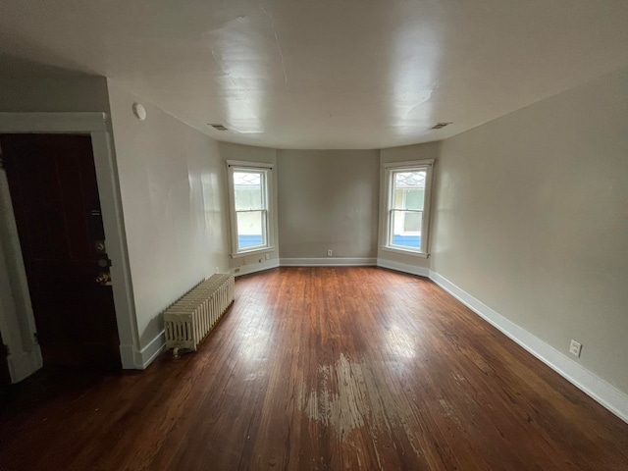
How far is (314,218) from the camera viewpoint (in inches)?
211

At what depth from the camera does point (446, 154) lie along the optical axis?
13.2 ft

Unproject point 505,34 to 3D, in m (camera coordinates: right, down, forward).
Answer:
(1.03, -1.08, 1.34)

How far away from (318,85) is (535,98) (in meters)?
2.00

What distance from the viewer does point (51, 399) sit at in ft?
6.24

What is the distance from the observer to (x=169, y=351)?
8.27 feet

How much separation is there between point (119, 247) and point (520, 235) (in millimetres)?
3800

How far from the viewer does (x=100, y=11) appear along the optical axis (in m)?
1.16

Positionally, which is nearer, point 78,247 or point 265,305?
point 78,247

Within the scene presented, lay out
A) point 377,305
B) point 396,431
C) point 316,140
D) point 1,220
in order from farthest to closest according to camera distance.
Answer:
point 316,140, point 377,305, point 1,220, point 396,431

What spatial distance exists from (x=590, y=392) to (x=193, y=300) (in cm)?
361

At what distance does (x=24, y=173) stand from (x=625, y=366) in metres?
4.72

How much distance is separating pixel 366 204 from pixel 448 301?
248cm

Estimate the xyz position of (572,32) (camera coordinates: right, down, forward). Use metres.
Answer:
(1.38, -1.08, 1.33)

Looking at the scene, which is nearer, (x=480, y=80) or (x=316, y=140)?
(x=480, y=80)

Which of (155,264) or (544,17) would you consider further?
(155,264)

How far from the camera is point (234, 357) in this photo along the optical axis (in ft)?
7.96

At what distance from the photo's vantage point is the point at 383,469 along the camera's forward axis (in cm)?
141

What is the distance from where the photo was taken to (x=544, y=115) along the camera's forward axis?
2.30 m

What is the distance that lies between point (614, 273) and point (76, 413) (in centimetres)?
400

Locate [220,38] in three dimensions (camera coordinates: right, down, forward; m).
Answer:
(-0.52, -1.09, 1.38)

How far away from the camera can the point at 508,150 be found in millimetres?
2730

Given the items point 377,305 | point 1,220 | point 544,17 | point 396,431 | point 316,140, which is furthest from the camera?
point 316,140
